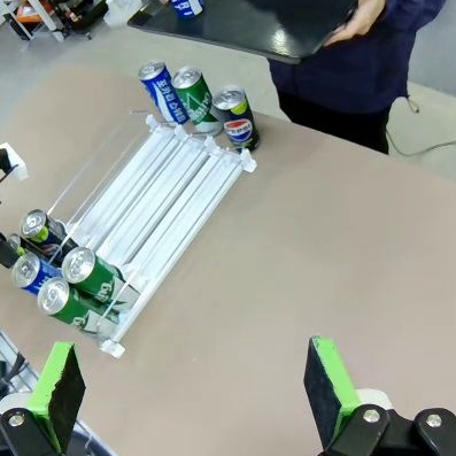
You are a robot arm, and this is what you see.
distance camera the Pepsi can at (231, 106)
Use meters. roughly 0.609 m
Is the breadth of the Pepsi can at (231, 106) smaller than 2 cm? no
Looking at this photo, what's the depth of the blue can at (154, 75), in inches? roughly 26.8 in
